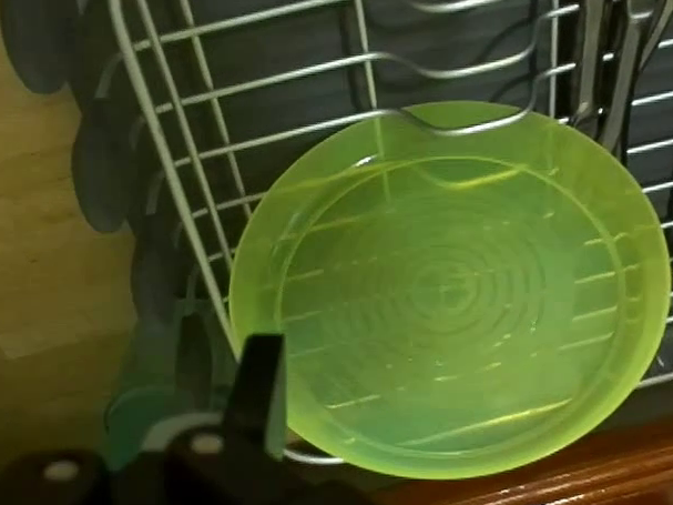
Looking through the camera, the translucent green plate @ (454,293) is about 0.363m away.
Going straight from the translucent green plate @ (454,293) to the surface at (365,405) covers 0.065m.
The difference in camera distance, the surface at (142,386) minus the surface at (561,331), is 0.071m.
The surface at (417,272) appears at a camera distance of 0.371m.
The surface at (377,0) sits 0.357m from the camera.
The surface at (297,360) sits 0.357m from the camera.
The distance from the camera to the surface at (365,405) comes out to 0.342m.
